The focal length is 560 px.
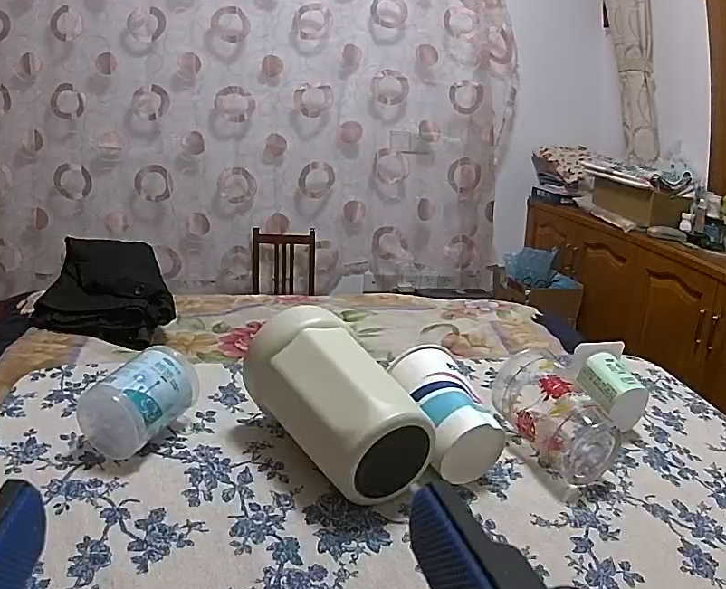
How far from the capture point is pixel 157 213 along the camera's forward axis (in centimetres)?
203.9

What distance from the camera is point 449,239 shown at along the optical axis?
7.654ft

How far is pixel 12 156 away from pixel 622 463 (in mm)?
2213

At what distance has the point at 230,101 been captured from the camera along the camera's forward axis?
78.90 inches

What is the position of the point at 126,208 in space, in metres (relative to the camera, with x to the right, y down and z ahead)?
(-0.902, -0.348, 2.003)

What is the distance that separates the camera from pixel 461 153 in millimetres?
2248

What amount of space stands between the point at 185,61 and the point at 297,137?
52.6 centimetres

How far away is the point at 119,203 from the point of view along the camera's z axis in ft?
6.53

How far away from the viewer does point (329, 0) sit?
197.7 cm

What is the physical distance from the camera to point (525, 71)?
2.25 metres

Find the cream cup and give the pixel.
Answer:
(339, 418)

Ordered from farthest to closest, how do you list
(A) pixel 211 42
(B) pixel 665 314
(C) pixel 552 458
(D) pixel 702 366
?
(A) pixel 211 42, (B) pixel 665 314, (D) pixel 702 366, (C) pixel 552 458

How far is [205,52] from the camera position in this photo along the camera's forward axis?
1925mm

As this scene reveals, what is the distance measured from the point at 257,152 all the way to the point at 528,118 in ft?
3.90

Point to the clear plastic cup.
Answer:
(141, 399)

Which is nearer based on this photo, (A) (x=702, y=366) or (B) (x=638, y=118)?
(A) (x=702, y=366)

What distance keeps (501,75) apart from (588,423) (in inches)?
84.82

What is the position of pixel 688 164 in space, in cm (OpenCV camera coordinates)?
(131.5, -52.1, 188.9)

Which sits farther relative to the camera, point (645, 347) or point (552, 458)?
point (645, 347)
